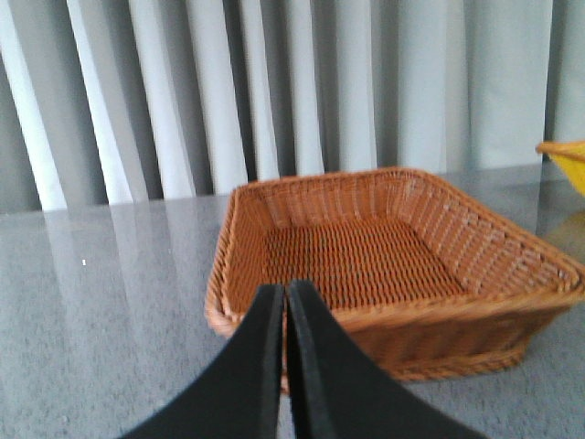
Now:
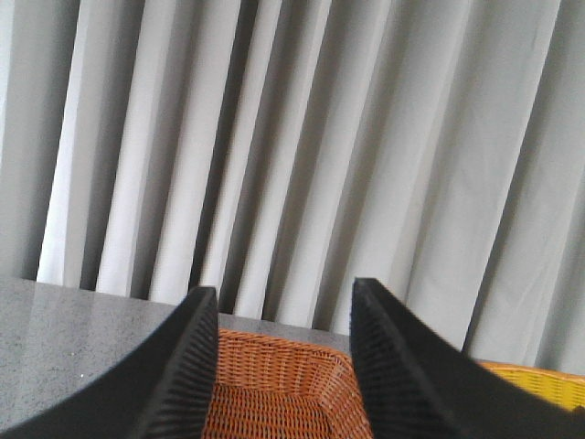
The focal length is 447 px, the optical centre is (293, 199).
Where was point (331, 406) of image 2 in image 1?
[411, 215]
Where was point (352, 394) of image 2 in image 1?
[429, 195]
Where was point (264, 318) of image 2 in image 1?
hidden
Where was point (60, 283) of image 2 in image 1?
[130, 199]
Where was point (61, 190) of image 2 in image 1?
[98, 110]
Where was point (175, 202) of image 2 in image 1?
[206, 92]
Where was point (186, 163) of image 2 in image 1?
[203, 47]
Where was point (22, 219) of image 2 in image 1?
[75, 151]
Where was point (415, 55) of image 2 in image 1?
out of view
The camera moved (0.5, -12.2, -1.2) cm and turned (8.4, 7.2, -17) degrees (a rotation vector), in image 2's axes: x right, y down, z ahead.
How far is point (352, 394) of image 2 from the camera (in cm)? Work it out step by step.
Match in image 1: (429, 195)
Lens distortion: small
Without the rotation = (429, 195) rotated by (-8.4, -7.2, 17) degrees = (358, 291)
Disparity in y = 291 - 394 = -103 px
Pixels from centre = 291 - 199 = 92 px
Depth = (focal length * move down - pixels from centre * move ahead) / disparity = (447 * (-12.2) - 92 * (-1.2)) / (-103) = (-5453.4 - (-110.4)) / (-103) = -5343 / (-103) = 51.9 cm
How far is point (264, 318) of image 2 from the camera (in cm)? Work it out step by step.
Match in image 1: hidden, so can't triangulate
Estimated depth ≈ 82.4 cm
